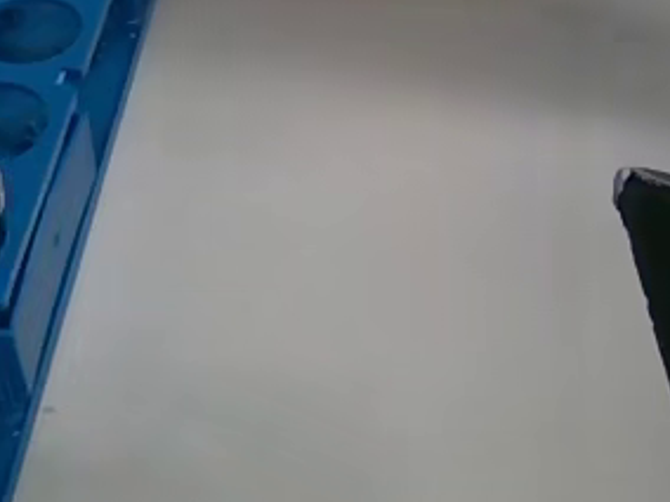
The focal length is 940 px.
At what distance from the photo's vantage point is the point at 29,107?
0.219 metres

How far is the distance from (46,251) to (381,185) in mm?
99

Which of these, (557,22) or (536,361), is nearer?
(536,361)

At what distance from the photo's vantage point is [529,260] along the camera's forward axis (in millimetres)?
255

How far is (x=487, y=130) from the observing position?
0.933 ft

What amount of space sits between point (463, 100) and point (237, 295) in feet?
0.333

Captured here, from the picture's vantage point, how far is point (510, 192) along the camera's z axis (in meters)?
0.269

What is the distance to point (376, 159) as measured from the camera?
274mm

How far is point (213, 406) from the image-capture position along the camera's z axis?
0.727 feet

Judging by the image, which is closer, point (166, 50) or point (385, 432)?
point (385, 432)

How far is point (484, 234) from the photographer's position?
0.851 ft

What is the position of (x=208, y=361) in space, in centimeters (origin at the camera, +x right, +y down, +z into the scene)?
(-3.1, 2.7, 22.9)

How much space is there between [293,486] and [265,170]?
0.095m

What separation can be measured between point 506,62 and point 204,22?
0.330 feet

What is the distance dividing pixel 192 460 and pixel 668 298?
0.140 meters

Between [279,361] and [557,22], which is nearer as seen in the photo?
[279,361]

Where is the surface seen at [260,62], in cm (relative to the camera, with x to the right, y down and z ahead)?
(-2.4, -6.1, 29.7)

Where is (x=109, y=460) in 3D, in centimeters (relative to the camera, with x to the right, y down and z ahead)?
(-5.1, 4.7, 21.1)

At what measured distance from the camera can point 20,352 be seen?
0.644ft

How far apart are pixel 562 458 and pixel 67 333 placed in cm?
12.1

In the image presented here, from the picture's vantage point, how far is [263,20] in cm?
30.9
